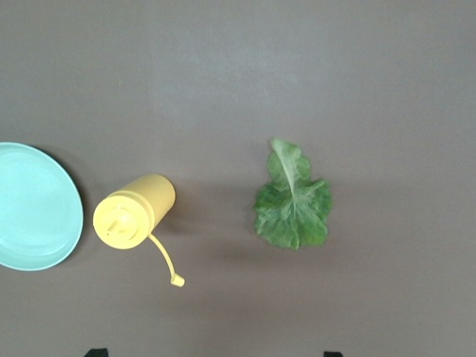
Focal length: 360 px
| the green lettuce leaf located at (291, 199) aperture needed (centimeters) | 11 |
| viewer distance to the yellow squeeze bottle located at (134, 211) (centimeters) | 39 |
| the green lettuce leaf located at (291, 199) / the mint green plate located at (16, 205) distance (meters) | 0.43 |
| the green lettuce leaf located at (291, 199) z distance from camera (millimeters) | 532 |
